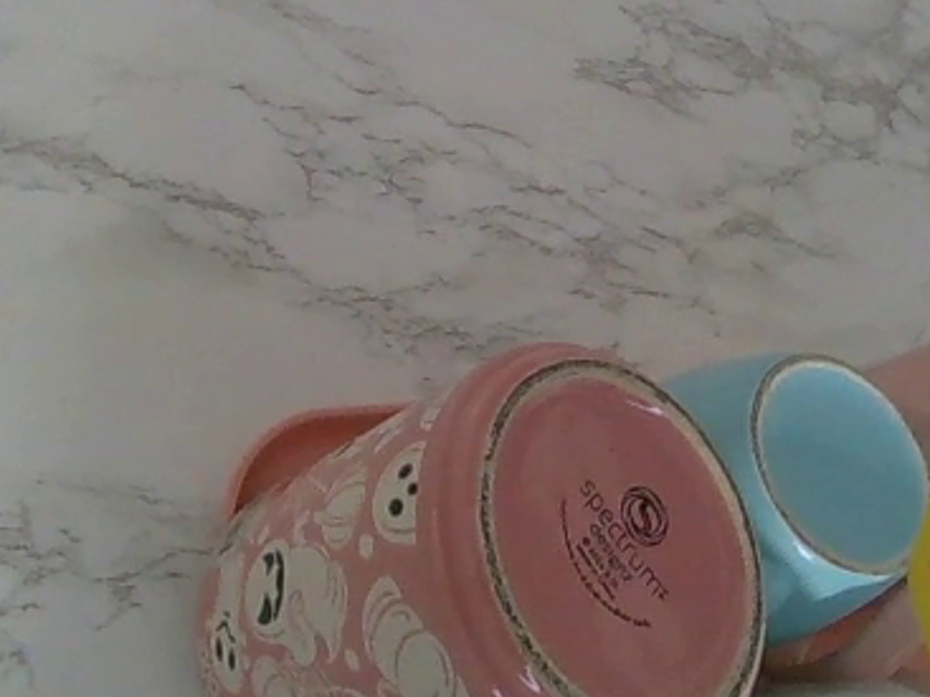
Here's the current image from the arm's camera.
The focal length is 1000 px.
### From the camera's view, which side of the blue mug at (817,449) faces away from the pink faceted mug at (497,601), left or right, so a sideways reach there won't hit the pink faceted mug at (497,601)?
right

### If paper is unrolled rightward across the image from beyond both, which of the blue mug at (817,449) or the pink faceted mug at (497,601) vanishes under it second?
the blue mug

